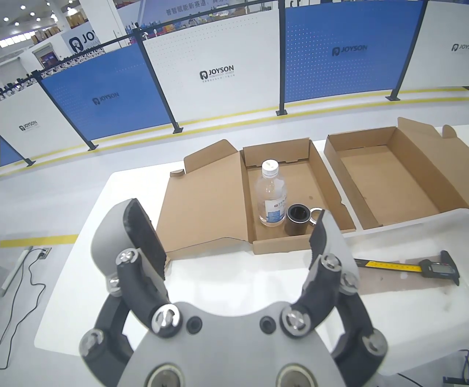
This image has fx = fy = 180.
**Question:** Packing a shelf left to right in the order shown in the photo, does the black cylinder at 298,214 go in after or before the yellow scale bar?
**Answer:** Before

**Question:** If the photo were rotated a quarter turn clockwise, would the yellow scale bar end up nearer the bottom or top?
**Answer:** Bottom

